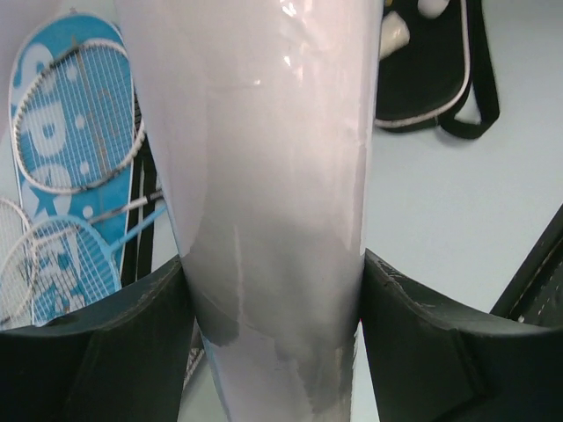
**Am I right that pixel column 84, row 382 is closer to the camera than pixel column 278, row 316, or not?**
yes

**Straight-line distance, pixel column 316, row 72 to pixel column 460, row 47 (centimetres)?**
roughly 30.3 cm

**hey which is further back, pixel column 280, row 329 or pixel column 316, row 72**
pixel column 280, row 329

